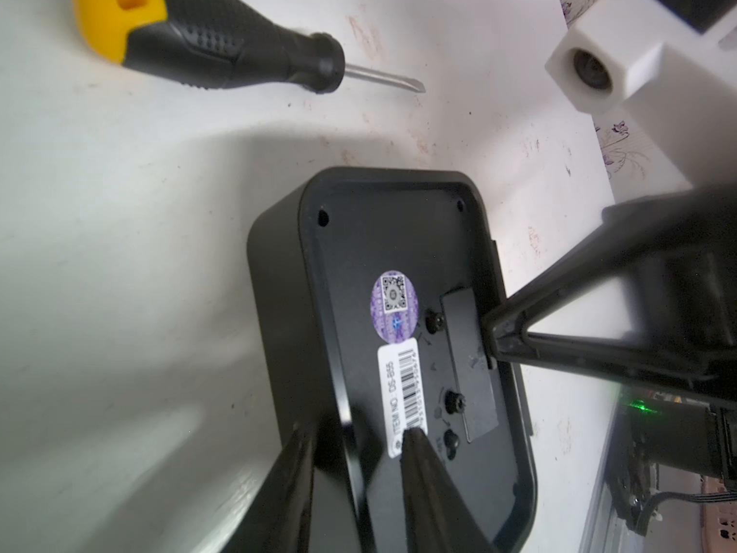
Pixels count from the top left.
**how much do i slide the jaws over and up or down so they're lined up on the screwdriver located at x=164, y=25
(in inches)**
Left by 2.0 inches; up by 4.0 inches

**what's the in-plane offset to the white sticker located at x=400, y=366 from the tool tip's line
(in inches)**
Right by 0.5 inches; up by 0.4 inches

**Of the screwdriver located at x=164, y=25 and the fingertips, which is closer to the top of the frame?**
The screwdriver located at x=164, y=25

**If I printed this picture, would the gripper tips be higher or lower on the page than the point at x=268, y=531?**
Higher

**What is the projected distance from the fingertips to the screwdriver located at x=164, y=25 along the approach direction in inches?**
~1.5 inches

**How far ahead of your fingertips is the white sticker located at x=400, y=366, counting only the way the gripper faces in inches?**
~0.7 inches

